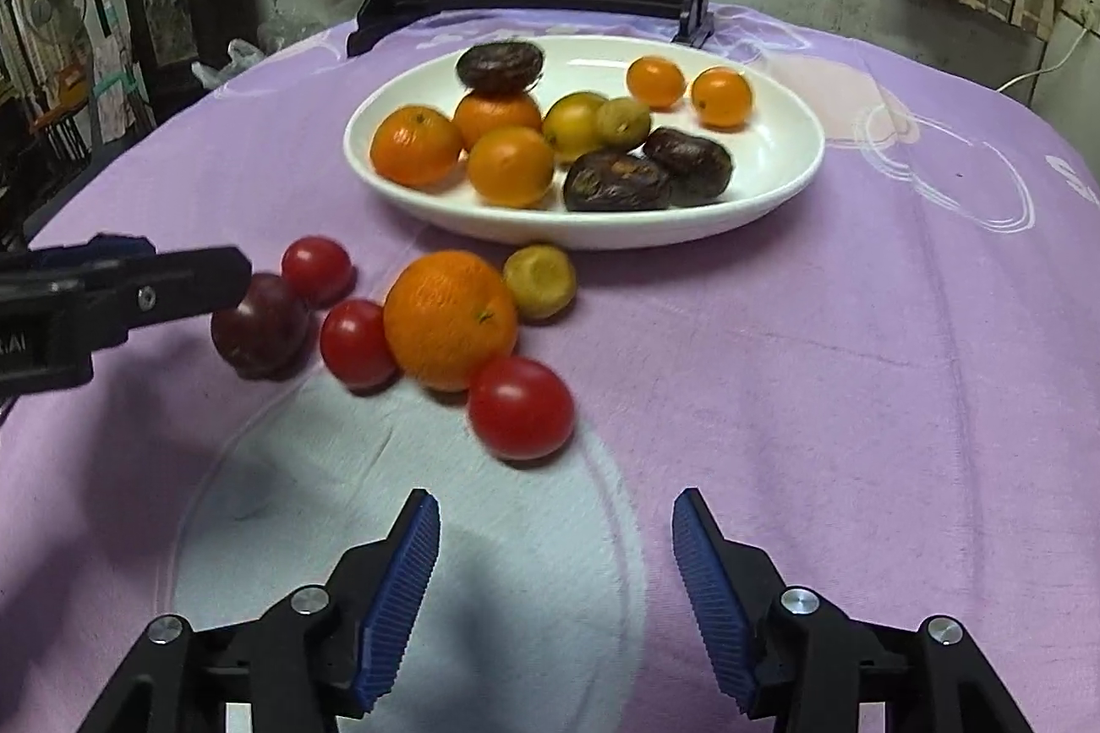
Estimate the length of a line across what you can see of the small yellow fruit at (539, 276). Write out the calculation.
Actual span: about 2.7 cm
Edge pixels: (526, 247), (557, 315)
Span in pixels = sqrt((557 - 526)^2 + (315 - 247)^2) = 75 px
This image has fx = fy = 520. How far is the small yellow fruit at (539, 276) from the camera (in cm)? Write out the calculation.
Distance = focal length * actual span / span in pixels = 520 * 2.7 / 75 = 18.7 cm
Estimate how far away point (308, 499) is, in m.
0.150
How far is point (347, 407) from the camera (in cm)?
17.2
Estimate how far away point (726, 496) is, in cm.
14.7
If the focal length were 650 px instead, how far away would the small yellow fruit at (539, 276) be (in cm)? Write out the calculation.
Distance = focal length * actual span / span in pixels = 650 * 2.7 / 75 = 23.4 cm
